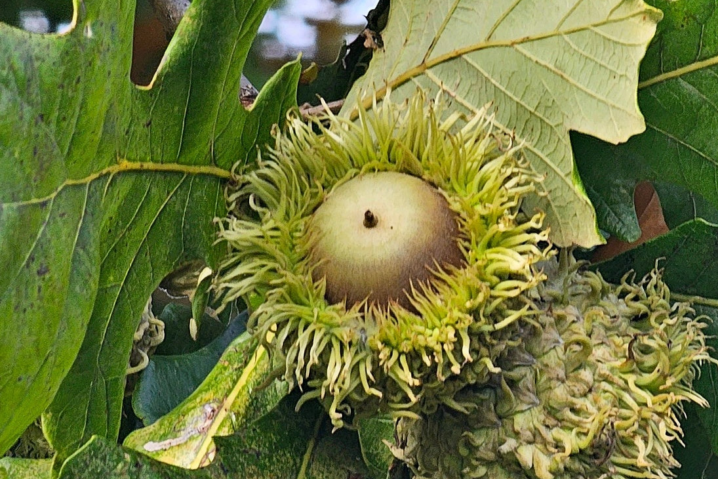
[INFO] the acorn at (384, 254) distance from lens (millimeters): 223
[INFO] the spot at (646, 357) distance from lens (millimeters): 236
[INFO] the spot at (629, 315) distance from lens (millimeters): 241
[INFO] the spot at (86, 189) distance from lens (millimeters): 208
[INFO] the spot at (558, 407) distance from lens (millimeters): 229
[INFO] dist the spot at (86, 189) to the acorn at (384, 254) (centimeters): 5
